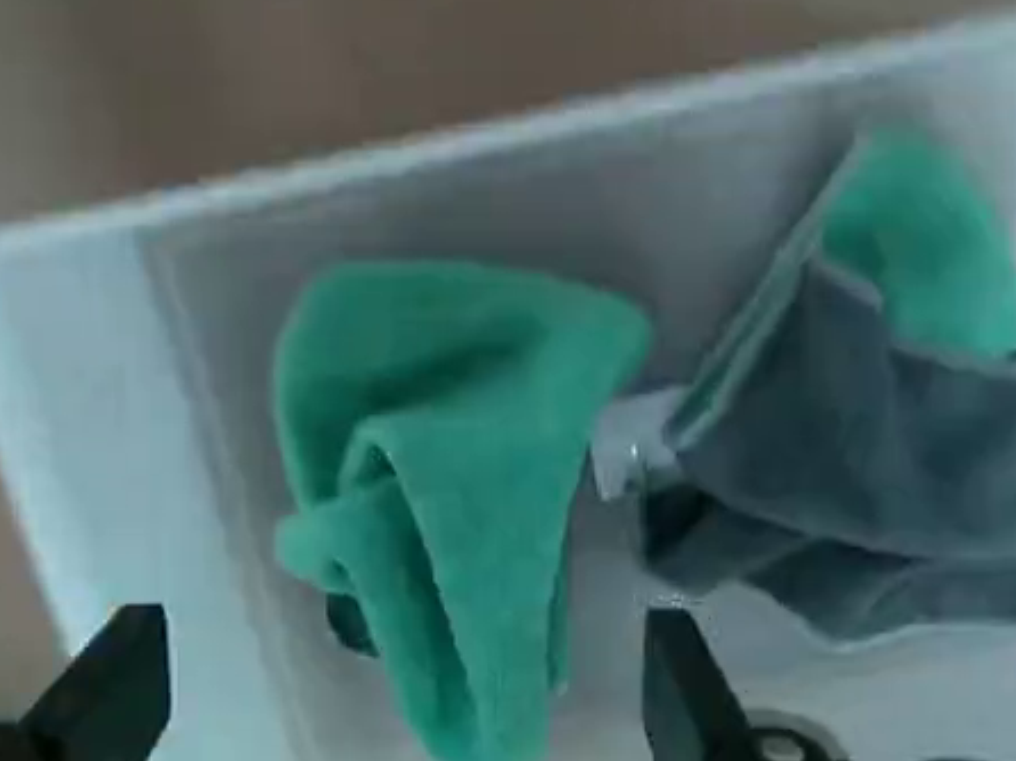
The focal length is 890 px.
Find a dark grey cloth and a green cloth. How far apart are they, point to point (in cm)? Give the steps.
Dark grey cloth: pixel (889, 463), depth ≈ 26.1 cm
Green cloth: pixel (454, 488), depth ≈ 24.8 cm
Offset in the image plane ≈ 12.9 cm
Depth offset = 26.1 - 24.8 = 1.3 cm
Straight-line distance = √(offset in the image plane² + depth offset²) = √(12.9² + 1.3²) = 13.0 cm
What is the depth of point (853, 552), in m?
0.281
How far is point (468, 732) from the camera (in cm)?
28.2
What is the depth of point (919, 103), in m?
0.275
